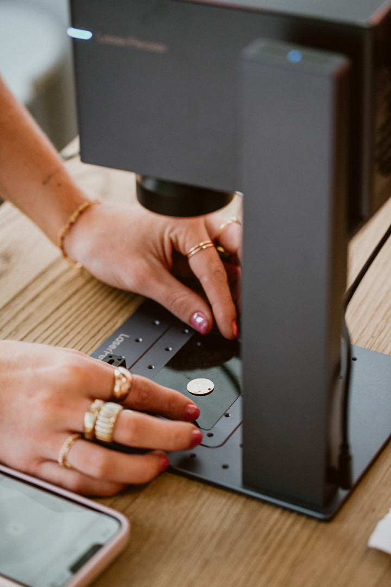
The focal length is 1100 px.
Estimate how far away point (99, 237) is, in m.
0.90
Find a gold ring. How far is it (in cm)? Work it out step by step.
Location: (107, 421)
Opposite edges: (101, 439), (113, 402)
Size in pixels = sqrt((113 - 101)**2 + (439 - 402)**2) = 39 px
Real size ~ 2.5 cm
Depth = focal length * real size / size in pixels = 1100 * 2.5 / 39 = 70.5 cm
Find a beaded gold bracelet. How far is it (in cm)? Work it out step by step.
Location: (68, 228)
Opposite edges: (64, 257), (83, 202)
Size in pixels = sqrt((83 - 64)**2 + (257 - 202)**2) = 58 px
Real size ~ 4.9 cm
Depth = focal length * real size / size in pixels = 1100 * 4.9 / 58 = 92.9 cm
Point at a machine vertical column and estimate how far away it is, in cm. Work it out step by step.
Location: (292, 265)
Opposite edges: (288, 501), (295, 47)
Size in pixels = sqrt((295 - 288)**2 + (501 - 47)**2) = 454 px
Real size ~ 25.2 cm
Depth = focal length * real size / size in pixels = 1100 * 25.2 / 454 = 61.1 cm
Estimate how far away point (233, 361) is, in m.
0.79
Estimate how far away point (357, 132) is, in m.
0.60
